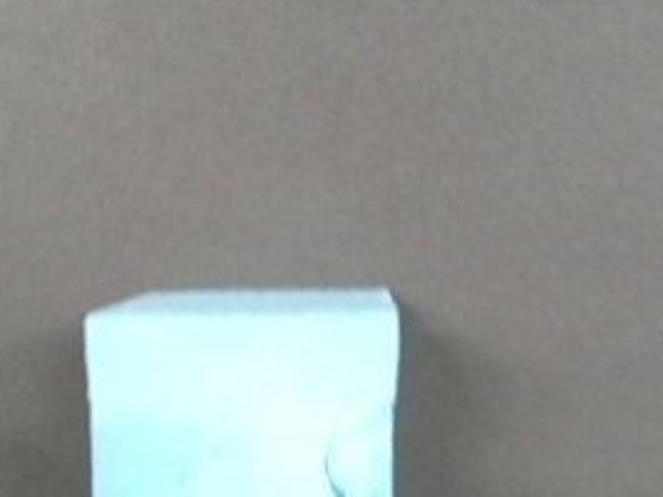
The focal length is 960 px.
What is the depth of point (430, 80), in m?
0.226
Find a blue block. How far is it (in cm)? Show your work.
Pixel: (244, 403)
Edge pixels: (93, 470), (391, 470)
Span in pixels = 391 − 93 = 298 px
Physical span ≈ 5.6 cm
Distance = focal length × physical span / span in pixels = 960 × 5.6 / 298 = 18.0 cm
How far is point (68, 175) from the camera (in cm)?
23.1
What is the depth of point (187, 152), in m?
0.230
